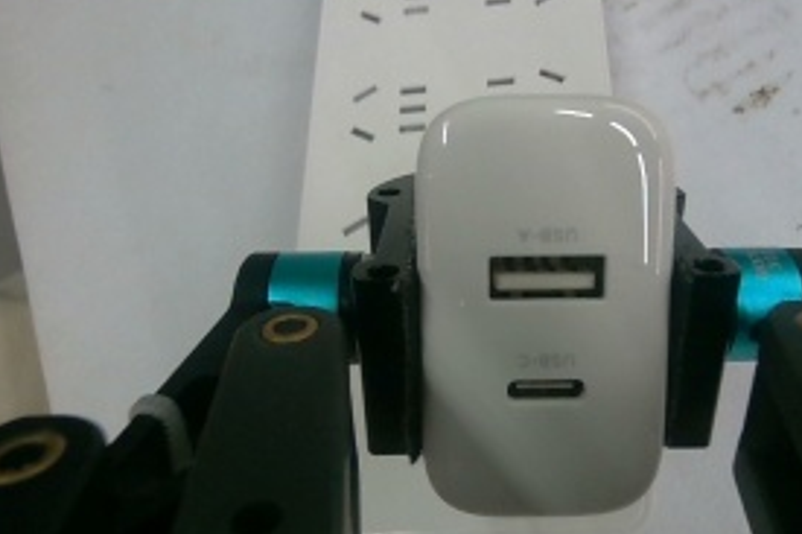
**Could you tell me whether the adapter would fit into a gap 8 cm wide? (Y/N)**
Y

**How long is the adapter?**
6.0 cm

